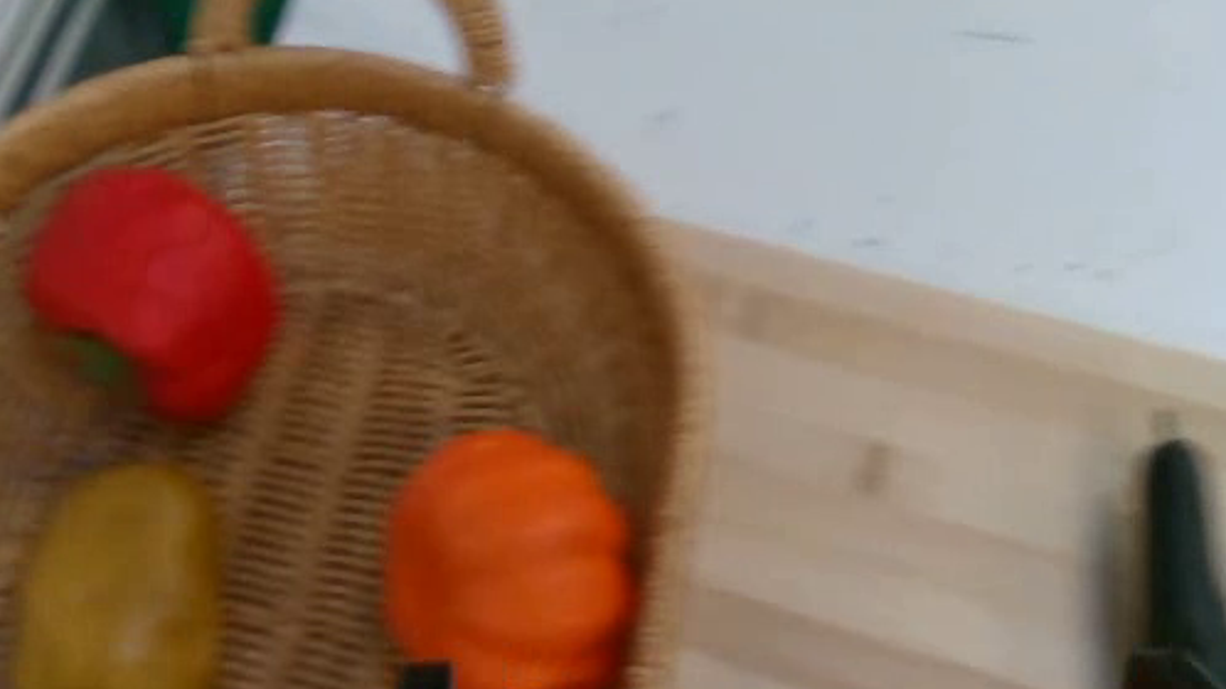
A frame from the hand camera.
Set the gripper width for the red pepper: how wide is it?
7.8 centimeters.
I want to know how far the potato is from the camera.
40.3 centimeters.
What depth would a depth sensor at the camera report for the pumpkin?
38.3 centimeters.
